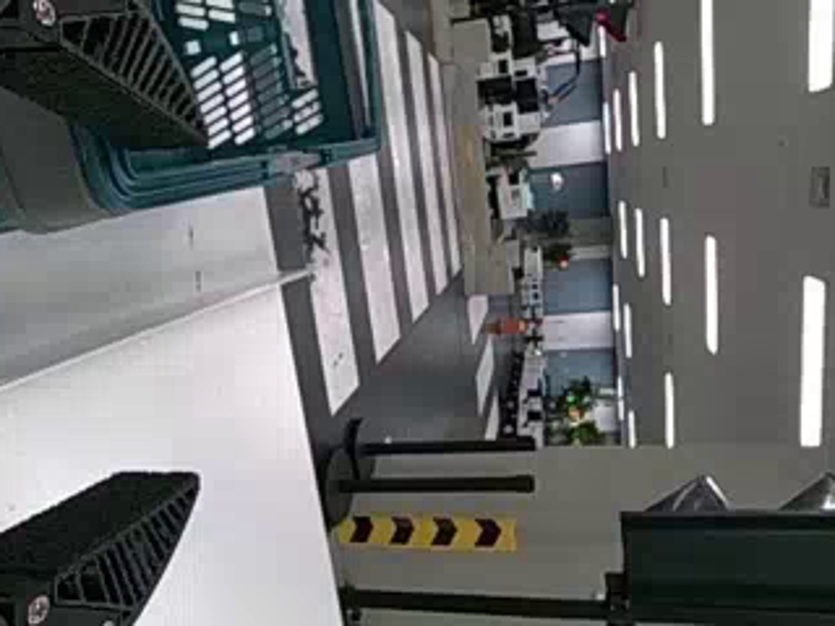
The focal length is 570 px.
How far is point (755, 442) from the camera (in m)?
4.917
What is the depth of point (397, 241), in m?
3.884
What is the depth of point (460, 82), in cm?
685.4
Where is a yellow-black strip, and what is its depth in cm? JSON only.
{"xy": [442, 533], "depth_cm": 241.3}
